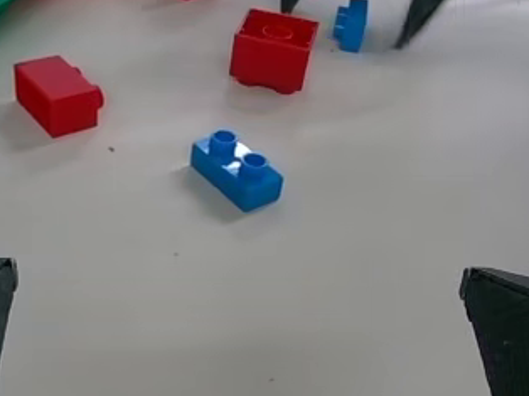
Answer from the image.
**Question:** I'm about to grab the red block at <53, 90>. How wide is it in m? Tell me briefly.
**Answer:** About 0.023m.

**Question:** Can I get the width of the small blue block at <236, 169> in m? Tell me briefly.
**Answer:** Looks like 0.016m.

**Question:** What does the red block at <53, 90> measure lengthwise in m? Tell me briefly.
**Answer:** Around 0.034m, longest side.

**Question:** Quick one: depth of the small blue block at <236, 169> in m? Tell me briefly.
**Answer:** Maybe 0.213m.

